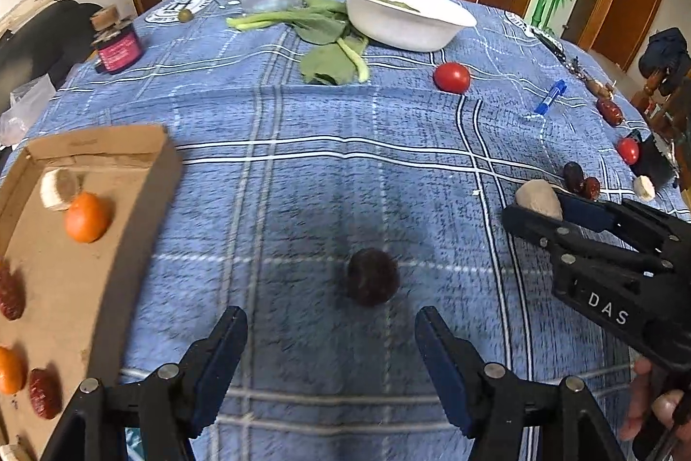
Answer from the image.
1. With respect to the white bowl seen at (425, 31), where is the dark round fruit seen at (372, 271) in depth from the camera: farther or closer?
Closer
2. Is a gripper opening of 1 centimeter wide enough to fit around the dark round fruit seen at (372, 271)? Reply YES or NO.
NO
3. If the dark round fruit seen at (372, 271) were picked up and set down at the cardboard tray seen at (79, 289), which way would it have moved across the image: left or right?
Left
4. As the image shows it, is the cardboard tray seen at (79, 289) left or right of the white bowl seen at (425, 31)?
Left
